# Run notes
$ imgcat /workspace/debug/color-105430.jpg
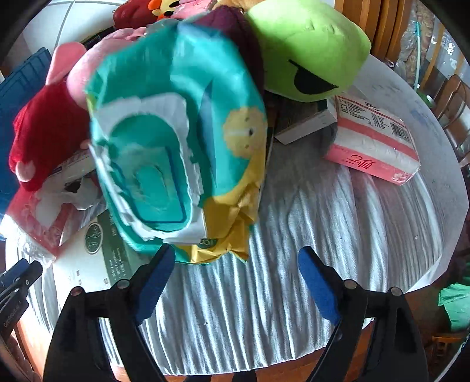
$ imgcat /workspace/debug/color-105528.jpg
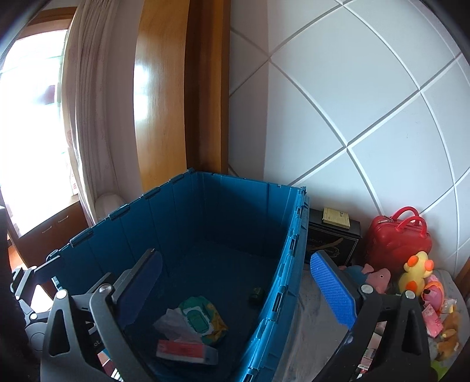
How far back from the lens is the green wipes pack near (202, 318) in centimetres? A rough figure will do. roughly 40 cm
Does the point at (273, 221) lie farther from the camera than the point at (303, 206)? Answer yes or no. yes
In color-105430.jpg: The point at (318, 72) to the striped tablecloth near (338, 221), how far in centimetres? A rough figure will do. roughly 13 cm
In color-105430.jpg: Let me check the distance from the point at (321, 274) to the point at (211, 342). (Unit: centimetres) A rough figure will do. roughly 12 cm
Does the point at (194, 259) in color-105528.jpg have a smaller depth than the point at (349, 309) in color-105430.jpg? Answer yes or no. no
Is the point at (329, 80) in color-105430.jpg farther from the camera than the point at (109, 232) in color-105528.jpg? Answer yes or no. no
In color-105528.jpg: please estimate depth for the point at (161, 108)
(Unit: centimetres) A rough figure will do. roughly 59 cm
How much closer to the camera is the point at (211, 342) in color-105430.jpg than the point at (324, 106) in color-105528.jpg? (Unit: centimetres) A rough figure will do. 38 cm
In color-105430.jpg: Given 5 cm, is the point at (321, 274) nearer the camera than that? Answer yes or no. no
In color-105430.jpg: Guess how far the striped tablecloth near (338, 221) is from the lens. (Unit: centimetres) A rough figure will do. roughly 15 cm
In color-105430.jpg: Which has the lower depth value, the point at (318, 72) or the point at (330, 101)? the point at (318, 72)
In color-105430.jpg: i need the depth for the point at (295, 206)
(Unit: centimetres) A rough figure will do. roughly 16 cm
